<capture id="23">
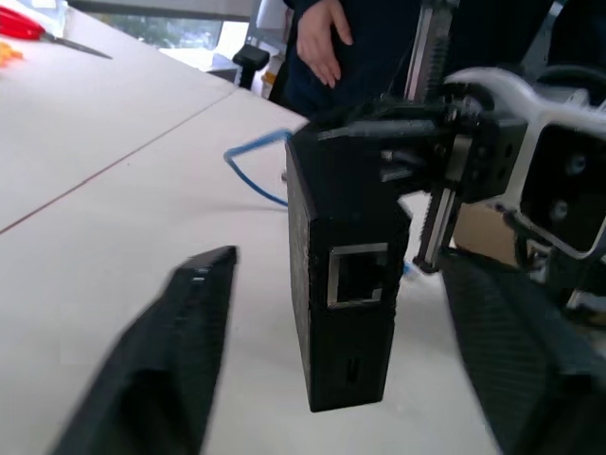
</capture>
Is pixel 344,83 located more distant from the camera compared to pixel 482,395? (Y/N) Y.
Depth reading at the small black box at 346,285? Around 8.4 cm.
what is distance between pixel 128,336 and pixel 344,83 Around 66.5 cm.
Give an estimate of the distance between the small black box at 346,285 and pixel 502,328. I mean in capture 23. Around 3.2 cm.
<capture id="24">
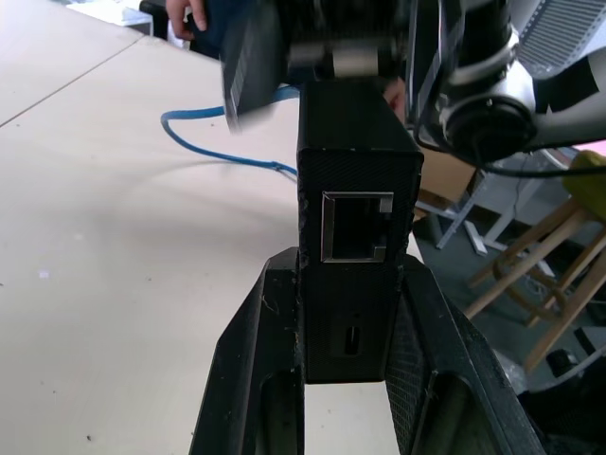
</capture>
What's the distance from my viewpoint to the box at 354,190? Around 7.0 cm.
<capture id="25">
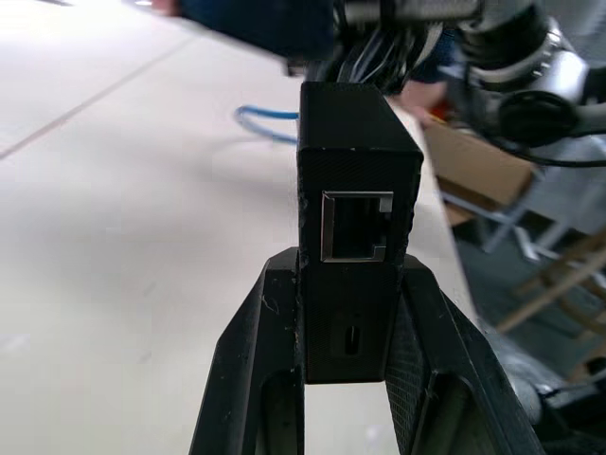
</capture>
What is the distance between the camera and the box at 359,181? Around 6.7 cm.
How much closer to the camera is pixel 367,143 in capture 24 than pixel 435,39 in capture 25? 17.5 cm.
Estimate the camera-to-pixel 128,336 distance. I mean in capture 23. Around 6.7 cm.
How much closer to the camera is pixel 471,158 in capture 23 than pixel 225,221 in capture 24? 16.8 cm.
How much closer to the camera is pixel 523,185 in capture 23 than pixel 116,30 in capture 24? 37.8 cm.
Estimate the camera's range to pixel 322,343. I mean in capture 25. Around 8.0 cm.
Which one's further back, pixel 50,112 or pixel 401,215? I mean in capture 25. Pixel 50,112.
